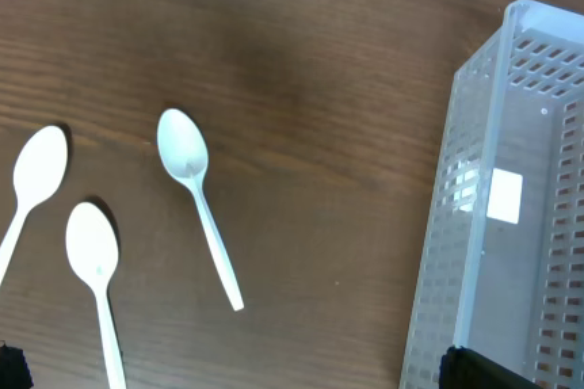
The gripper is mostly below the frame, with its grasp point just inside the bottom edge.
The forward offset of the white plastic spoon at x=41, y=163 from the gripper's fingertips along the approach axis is 258 mm.
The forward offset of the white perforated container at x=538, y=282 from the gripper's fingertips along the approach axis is 241 mm.
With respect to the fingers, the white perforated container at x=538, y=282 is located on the right.
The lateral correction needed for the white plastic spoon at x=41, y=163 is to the left.
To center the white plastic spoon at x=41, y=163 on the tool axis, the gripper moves 149 mm to the left and 42 mm down.
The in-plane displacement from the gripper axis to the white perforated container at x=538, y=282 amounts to 265 mm to the right and 142 mm down.
